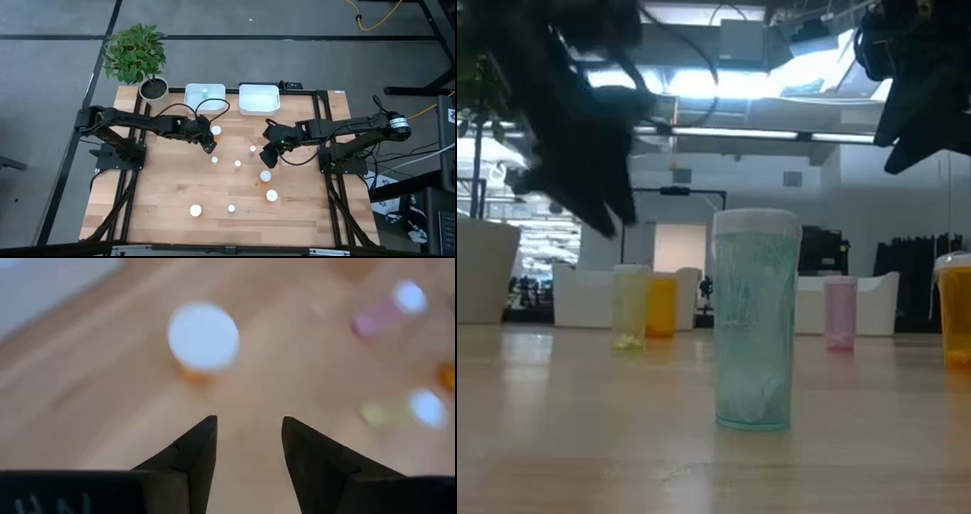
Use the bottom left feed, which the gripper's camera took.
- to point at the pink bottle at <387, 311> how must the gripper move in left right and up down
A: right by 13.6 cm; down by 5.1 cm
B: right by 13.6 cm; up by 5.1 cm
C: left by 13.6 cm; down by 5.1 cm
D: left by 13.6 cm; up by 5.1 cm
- B
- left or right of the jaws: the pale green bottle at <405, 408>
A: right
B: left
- A
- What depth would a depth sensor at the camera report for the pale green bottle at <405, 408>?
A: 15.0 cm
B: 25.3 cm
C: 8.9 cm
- B
